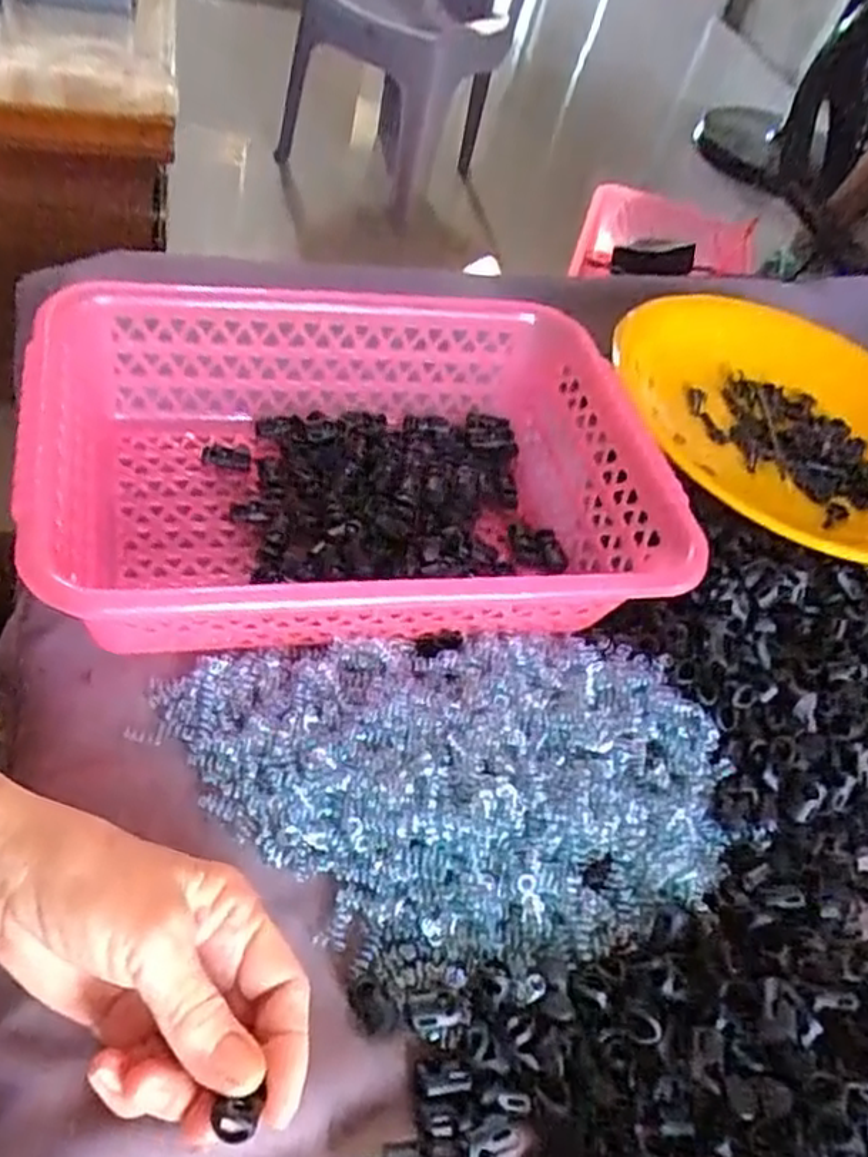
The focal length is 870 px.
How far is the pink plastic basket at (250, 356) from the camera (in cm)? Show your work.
Edges: (11, 492), (685, 492)
Real span ~ 34.5 cm
Span in pixels = 685 - 11 = 674 px
Depth = focal length * real span / span in pixels = 870 * 34.5 / 674 = 44.5 cm
